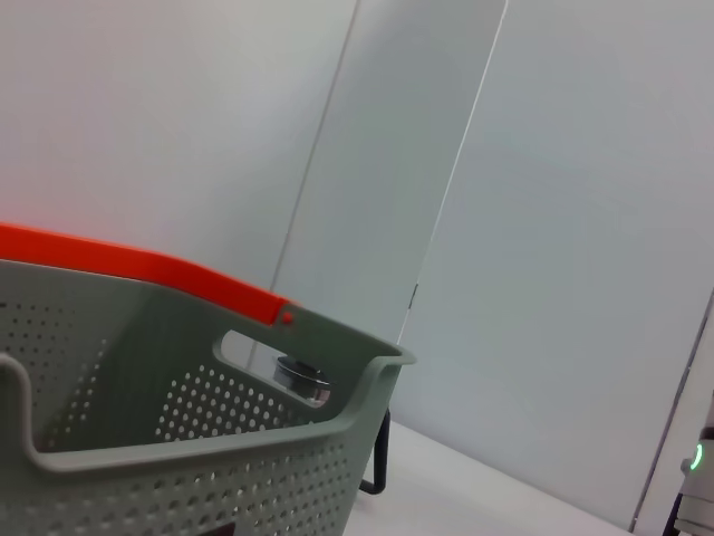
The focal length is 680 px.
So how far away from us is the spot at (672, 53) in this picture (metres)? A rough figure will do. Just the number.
0.92
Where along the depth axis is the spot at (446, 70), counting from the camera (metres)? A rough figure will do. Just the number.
0.93
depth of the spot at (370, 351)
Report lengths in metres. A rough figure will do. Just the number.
0.46
